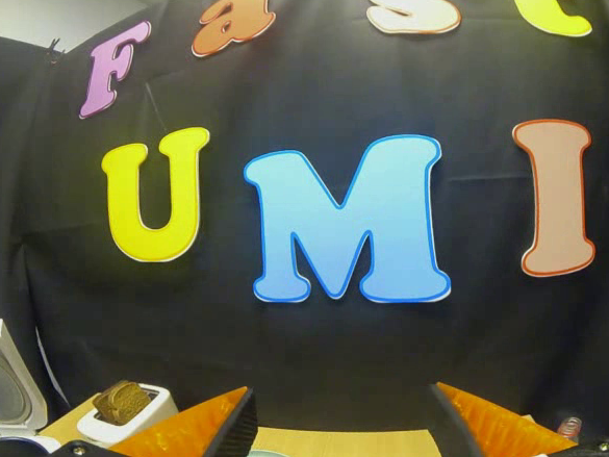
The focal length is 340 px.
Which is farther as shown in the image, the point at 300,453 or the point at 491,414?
the point at 300,453

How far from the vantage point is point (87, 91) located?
27.91 inches

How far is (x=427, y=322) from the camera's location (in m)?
0.493

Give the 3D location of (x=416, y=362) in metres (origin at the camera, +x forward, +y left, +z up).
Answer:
(0.500, -0.188, -0.258)

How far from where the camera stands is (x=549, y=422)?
43.2cm

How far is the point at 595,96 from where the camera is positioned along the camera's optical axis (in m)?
0.397

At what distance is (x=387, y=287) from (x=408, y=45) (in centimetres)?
49.9

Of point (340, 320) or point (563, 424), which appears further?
point (340, 320)

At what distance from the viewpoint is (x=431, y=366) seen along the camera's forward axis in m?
0.494

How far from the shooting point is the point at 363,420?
0.531 meters

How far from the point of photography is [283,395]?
0.570 meters

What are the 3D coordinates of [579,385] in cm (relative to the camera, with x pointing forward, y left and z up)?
(41.1, -53.0, -34.2)

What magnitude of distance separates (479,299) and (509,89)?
41.9cm

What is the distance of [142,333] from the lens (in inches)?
25.32

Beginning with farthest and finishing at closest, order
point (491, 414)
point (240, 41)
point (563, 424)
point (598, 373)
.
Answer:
point (240, 41) > point (598, 373) > point (563, 424) > point (491, 414)

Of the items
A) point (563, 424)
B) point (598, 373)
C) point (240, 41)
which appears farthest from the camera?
point (240, 41)

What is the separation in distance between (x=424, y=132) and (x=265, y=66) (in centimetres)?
34.2

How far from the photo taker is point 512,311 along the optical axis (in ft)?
1.484

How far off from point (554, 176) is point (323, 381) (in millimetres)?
573

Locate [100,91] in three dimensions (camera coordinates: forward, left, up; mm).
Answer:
(695, 552, 422)

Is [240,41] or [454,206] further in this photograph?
[240,41]

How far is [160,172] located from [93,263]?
0.305 m

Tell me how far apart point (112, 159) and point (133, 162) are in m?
0.073
